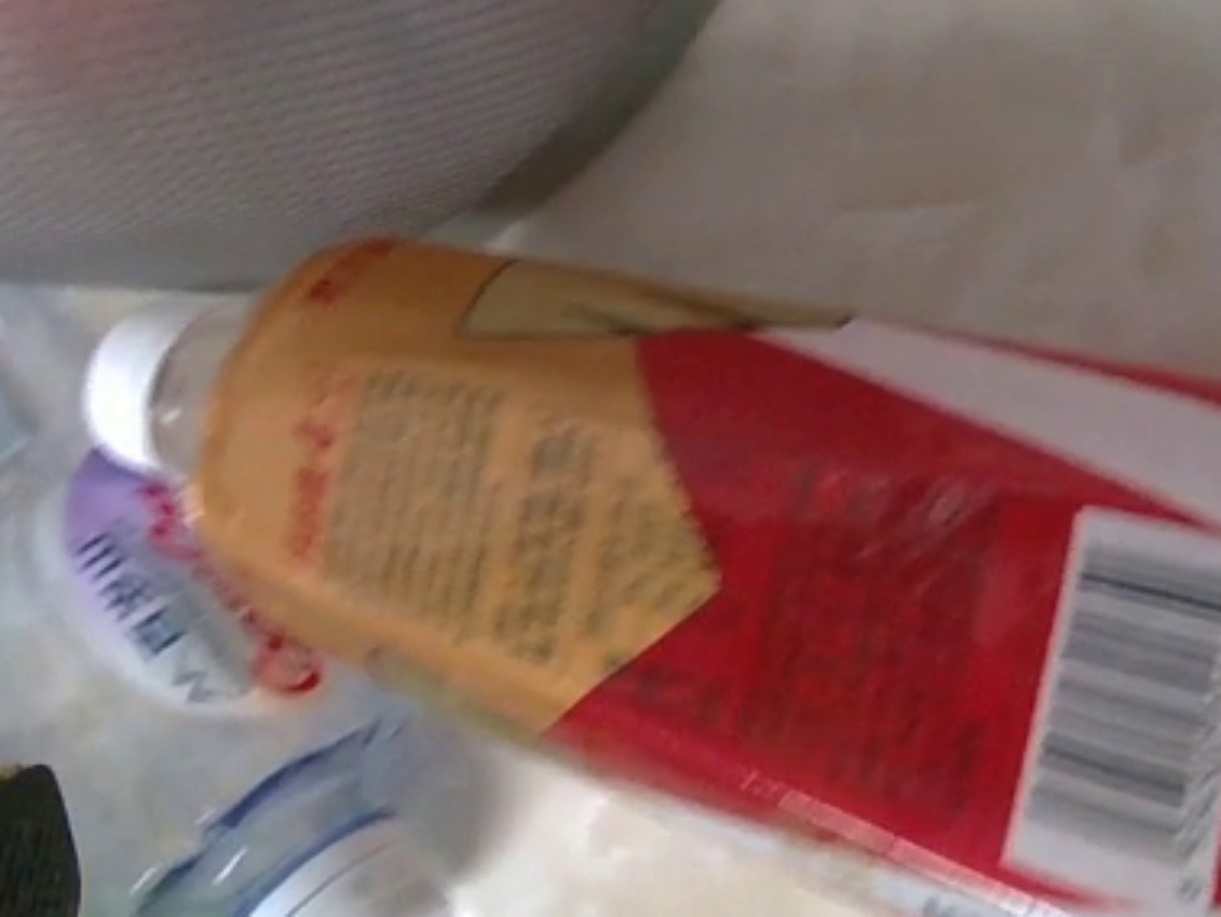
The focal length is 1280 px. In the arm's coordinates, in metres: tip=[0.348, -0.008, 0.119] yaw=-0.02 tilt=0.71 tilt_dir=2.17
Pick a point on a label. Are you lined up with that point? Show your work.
Label: at (179, 630)
Where the gripper would land if it went straight down: (865, 739)
Error right in the picture ~ -0.118 m
Error up in the picture ~ 0.004 m
Picture right, in the arm's axes = (cos(yaw), sin(yaw)) = (cos(-0.02), sin(-0.02)) = (1.000, -0.020)
Picture up, in the arm's axes = (-sin(yaw), cos(yaw)) = (0.020, 1.000)
Move = error right * picture right + error up * picture up = -0.118 * (1.000, -0.020) + 0.004 * (0.020, 1.000) = (-0.118, 0.006) m
New position = tip + move = (0.348, -0.008) + (-0.118, 0.006) = (0.230, -0.002) m
Distance to move = sqrt((-0.118)**2 + 0.006**2) = 0.118 m
Lined up (within 0.02 m)? 0.118 >= 0.02, so no
